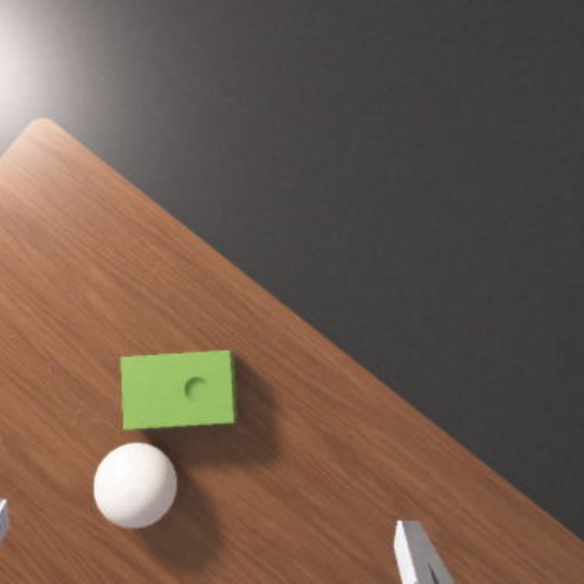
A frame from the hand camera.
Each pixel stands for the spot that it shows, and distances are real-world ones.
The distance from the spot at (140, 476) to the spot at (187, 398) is 5.6 cm.
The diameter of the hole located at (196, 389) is 1.6 cm.
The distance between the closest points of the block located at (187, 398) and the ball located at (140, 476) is 1.0 cm.
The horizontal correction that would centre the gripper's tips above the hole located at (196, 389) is 4.0 cm.
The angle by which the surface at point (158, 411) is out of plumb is 90°.
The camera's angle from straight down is 6°.
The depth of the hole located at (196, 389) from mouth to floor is 0.4 cm.
